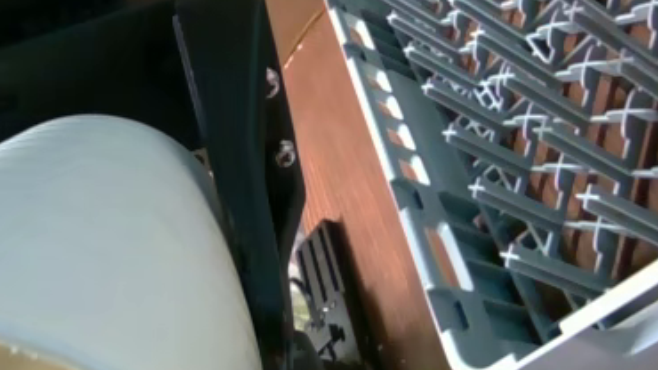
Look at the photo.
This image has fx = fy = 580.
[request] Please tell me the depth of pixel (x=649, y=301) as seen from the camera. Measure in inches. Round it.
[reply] Depth: 12in.
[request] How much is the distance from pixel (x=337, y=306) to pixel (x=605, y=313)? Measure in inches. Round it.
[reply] ~13in
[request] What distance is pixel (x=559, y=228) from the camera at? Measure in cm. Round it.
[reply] It's roughly 41cm from the lens.
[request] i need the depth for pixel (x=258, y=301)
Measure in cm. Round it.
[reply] I'd estimate 9cm.
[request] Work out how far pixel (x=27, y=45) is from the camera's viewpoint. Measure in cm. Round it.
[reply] That's 12cm.
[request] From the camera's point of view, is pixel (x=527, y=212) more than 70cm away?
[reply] no
